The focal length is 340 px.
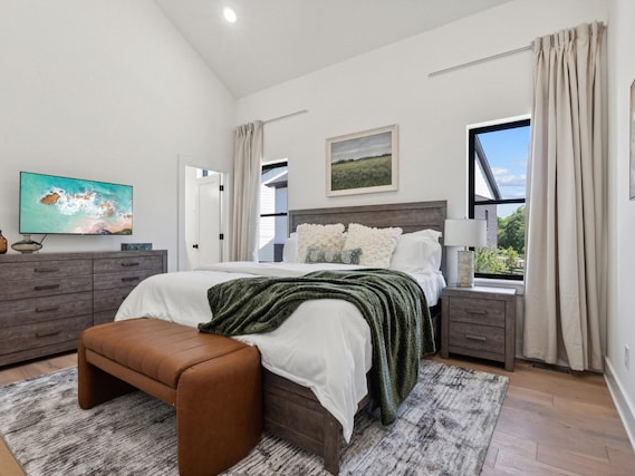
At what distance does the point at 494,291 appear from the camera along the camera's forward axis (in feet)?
9.03

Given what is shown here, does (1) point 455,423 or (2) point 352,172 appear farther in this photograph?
(2) point 352,172

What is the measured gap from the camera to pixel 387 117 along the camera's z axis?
12.2 ft

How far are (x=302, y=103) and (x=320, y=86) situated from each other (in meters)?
0.31

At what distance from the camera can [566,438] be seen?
1.76 metres

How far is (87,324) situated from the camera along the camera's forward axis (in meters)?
3.15

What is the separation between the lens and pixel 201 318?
2106 millimetres

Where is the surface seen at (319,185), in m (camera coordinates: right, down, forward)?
(0.03, -0.65, 4.25)

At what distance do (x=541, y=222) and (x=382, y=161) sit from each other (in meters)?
1.64

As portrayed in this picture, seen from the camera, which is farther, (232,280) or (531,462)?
(232,280)

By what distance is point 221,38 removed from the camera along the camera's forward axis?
4.25 m

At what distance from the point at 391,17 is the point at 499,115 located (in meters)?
1.47

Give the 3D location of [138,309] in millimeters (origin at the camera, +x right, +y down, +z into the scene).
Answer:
(-1292, 515, 2480)

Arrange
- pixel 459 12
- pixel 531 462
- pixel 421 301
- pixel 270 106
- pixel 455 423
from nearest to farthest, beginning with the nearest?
pixel 531 462 < pixel 455 423 < pixel 421 301 < pixel 459 12 < pixel 270 106

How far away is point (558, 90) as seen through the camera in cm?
268

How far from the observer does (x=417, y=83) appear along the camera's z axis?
139 inches

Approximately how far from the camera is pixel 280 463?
154cm

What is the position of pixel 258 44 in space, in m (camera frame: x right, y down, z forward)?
(-0.72, -2.36, 4.17)

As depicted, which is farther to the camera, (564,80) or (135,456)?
(564,80)

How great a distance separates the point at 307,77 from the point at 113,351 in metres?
3.79

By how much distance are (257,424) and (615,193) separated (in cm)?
267

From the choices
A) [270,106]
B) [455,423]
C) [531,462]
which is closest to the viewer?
[531,462]

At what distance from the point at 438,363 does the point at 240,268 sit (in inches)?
69.2
